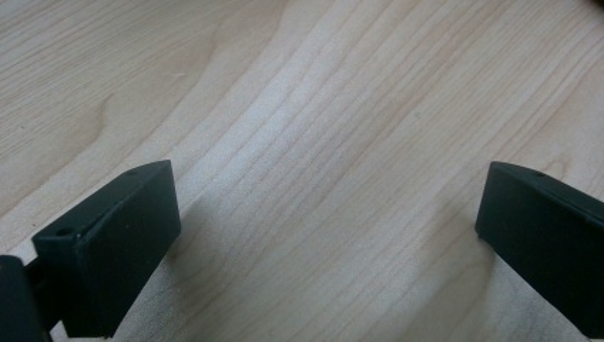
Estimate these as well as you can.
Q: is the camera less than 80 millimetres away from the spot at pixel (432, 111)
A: Nope.
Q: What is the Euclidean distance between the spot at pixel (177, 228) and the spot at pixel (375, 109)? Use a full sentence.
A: A string stretched from the spot at pixel (177, 228) to the spot at pixel (375, 109) would measure 87 millimetres.
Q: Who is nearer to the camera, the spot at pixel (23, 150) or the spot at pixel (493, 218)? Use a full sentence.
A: Measured from the camera, the closer of the spot at pixel (23, 150) and the spot at pixel (493, 218) is the spot at pixel (493, 218).
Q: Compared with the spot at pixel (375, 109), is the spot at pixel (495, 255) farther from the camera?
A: Nope.
